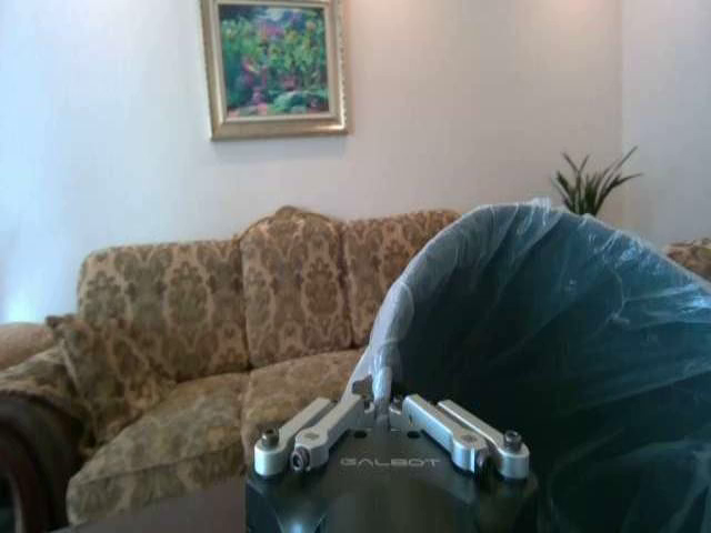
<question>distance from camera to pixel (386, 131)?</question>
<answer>About 233.7 cm from the camera.</answer>
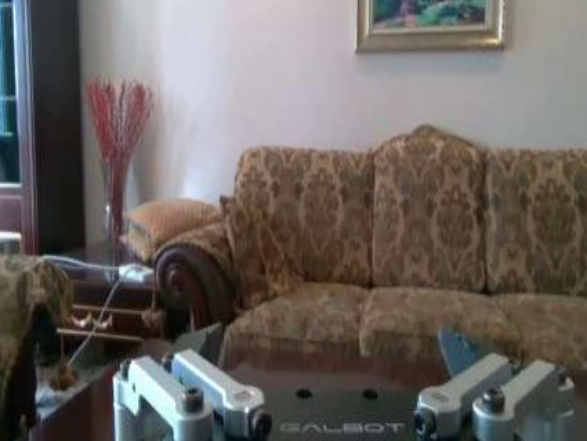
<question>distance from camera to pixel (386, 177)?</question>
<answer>About 227.4 cm from the camera.</answer>
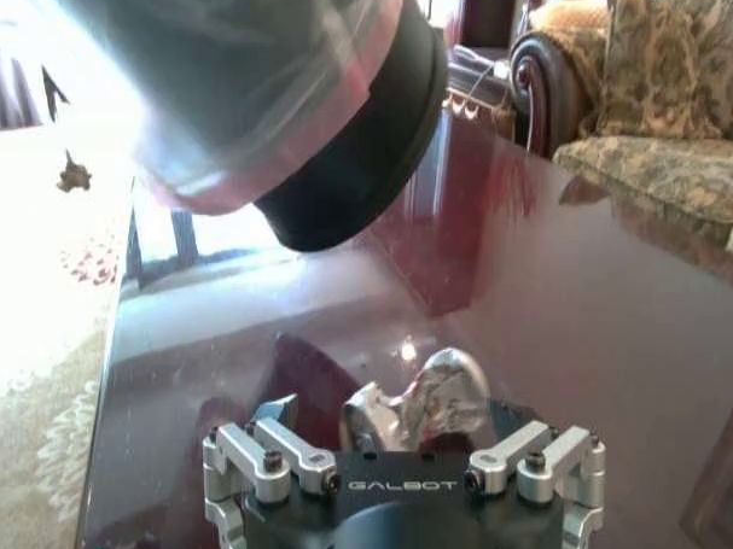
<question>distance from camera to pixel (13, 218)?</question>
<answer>About 167.7 cm from the camera.</answer>
